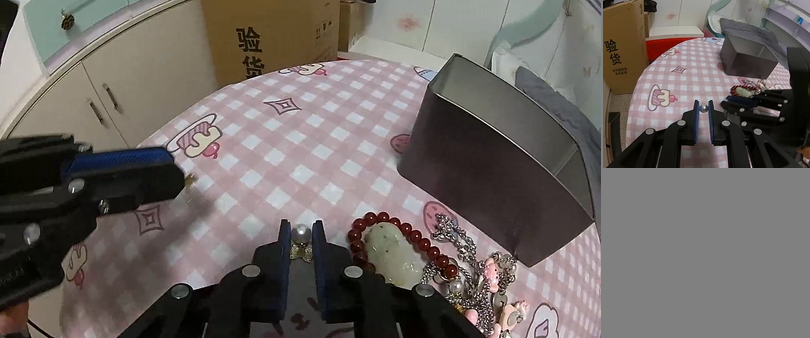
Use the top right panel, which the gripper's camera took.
The estimated depth of the pink checked table at pixel 686,74 from the camera is 8.5 inches.
Going straight from the pink checked table at pixel 686,74 to the silver-white pearl earring at pixel 703,108 covers 4.5 inches.
distance from the spot at pixel 780,133 to the spot at pixel 667,59 is roughly 10.2 inches
